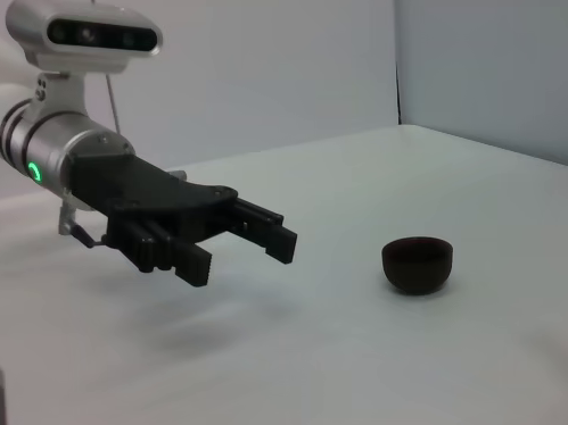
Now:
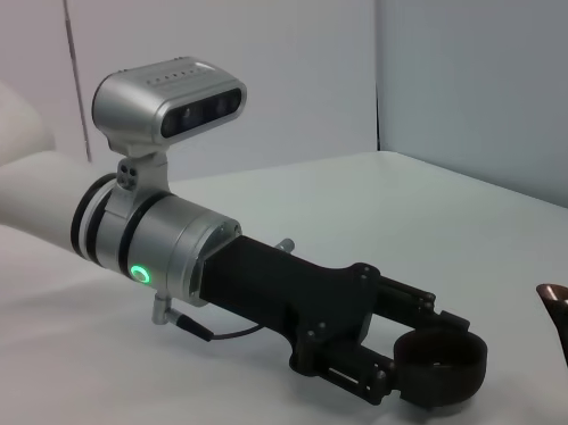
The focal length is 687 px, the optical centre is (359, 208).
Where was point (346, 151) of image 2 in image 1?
[366, 127]
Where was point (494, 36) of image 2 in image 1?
[512, 4]
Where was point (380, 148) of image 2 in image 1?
[401, 122]
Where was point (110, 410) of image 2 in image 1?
[165, 376]
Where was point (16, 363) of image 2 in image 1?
[69, 337]
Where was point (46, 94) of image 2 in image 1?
hidden
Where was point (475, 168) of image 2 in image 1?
[496, 138]
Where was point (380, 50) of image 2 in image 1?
[396, 24]
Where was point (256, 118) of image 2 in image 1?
[277, 97]
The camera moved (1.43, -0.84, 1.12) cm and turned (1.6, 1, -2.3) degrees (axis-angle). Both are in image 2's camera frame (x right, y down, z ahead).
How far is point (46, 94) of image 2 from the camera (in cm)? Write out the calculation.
In image 1: hidden, so can't triangulate
Depth ≈ 76.7 cm
